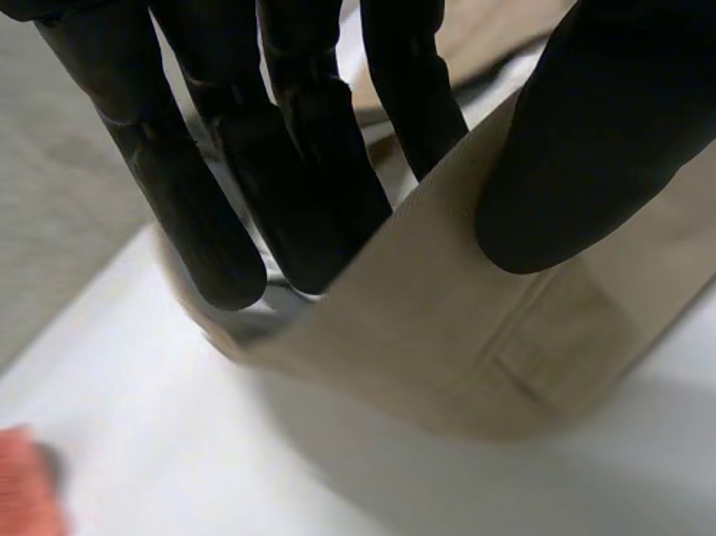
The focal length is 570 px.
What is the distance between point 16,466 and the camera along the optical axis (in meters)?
0.267

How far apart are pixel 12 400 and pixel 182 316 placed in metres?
0.237

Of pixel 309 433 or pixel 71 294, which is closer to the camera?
pixel 309 433

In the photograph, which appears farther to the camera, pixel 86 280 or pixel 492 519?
pixel 86 280

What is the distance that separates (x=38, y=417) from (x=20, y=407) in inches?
2.56

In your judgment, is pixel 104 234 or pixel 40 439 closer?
pixel 40 439

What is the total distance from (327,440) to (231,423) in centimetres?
6.1

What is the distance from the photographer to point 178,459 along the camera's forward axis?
237 millimetres

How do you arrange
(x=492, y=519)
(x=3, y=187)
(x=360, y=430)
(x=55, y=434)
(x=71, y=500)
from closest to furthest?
(x=492, y=519)
(x=360, y=430)
(x=71, y=500)
(x=55, y=434)
(x=3, y=187)

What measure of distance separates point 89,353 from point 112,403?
0.397ft

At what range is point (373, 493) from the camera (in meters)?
0.160

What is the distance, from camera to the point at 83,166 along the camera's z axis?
62.2 centimetres

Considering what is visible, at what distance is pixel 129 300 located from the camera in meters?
0.461

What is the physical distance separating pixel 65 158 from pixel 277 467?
0.538 m

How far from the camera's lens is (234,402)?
0.796 feet

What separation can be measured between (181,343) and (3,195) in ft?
1.246

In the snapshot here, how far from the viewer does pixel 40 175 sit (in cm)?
59.9

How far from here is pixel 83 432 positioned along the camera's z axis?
0.322m

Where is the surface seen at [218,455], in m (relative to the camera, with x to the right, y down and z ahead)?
(-0.055, 0.074, 0.220)

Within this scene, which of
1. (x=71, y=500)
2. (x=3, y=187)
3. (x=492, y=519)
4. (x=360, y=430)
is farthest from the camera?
(x=3, y=187)

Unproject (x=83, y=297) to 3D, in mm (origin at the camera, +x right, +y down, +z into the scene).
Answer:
(-288, 31, 600)

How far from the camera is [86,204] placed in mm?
625

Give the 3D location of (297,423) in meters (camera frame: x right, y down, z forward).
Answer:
(-0.022, 0.057, 0.205)
